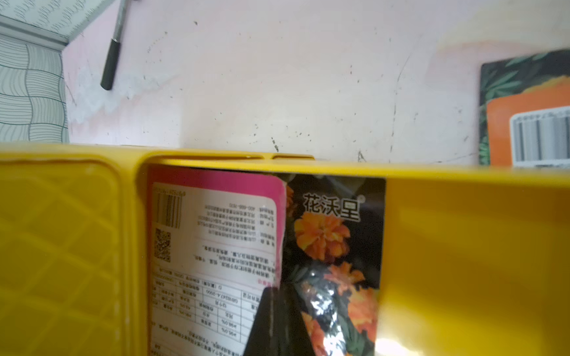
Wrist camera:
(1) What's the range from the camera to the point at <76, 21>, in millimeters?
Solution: 460 mm
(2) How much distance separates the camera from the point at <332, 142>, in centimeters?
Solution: 19 cm
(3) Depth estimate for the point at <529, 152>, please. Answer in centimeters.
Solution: 13 cm
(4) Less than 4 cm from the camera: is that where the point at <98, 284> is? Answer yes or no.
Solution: No
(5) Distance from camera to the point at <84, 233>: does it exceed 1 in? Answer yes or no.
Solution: Yes
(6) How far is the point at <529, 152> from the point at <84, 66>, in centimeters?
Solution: 66 cm
